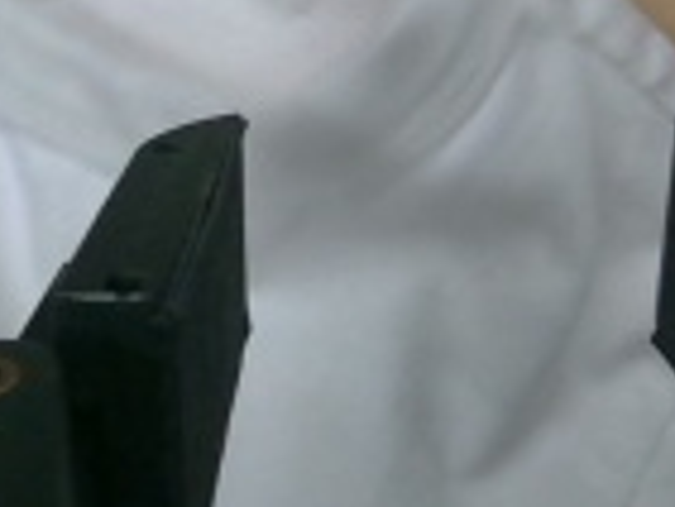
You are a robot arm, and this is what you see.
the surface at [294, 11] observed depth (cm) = 17.2
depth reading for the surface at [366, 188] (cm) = 16.1
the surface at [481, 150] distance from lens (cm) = 16.3
